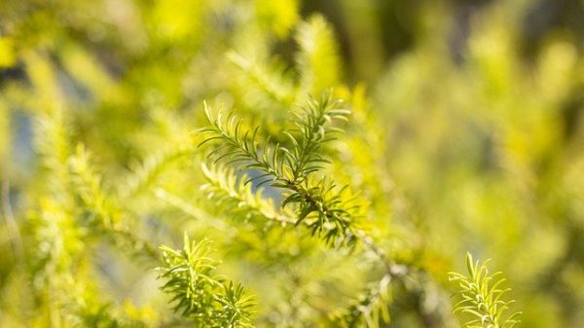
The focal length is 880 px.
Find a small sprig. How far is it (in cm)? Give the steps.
Pixel: (292, 166)
Endpoints: (206, 106), (354, 217)
Span in the image = √((354 - 206)² + (217 - 106)²) = 185 px
Real span ≈ 7.5 cm
Distance = focal length · real span / span in the image = 880 · 7.5 / 185 = 35.7 cm
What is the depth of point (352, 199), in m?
0.38
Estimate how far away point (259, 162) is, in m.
0.35
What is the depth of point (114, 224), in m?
0.47
